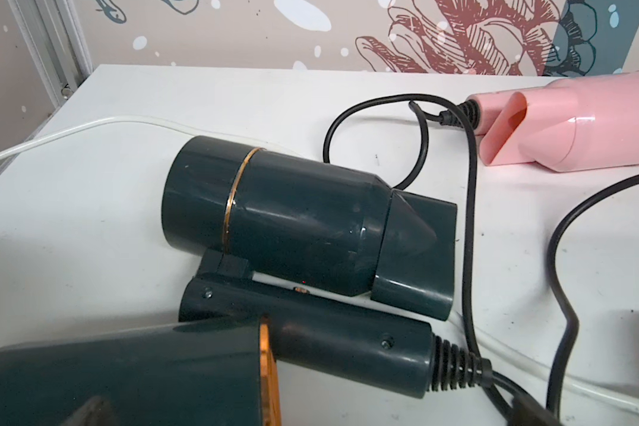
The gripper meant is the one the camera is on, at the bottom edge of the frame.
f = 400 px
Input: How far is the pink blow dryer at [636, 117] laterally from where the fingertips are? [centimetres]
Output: 22.8 cm right, approximately.
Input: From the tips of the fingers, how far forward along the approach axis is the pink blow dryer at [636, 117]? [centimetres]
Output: Still 20.4 cm.
